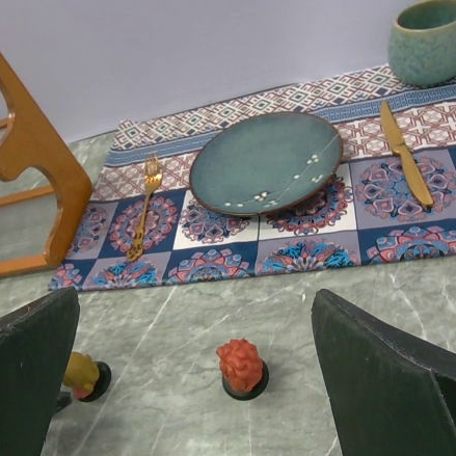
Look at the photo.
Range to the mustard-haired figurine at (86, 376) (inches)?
Close to 16.7in.

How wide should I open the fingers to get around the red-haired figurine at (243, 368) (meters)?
About 0.041m, judging by the image.

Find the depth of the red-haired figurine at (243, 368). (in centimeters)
About 35.2cm.

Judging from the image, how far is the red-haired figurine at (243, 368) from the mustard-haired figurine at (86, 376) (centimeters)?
About 17.6cm.

